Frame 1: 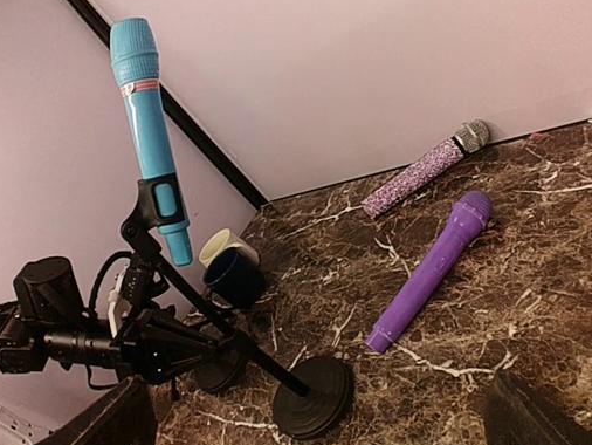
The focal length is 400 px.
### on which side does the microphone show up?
Right

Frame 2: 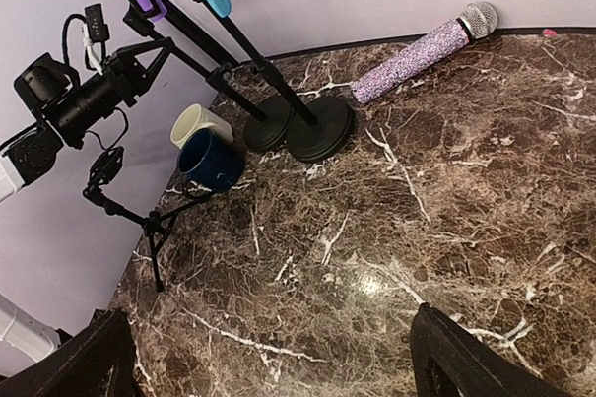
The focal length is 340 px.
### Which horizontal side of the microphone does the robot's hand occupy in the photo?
Left

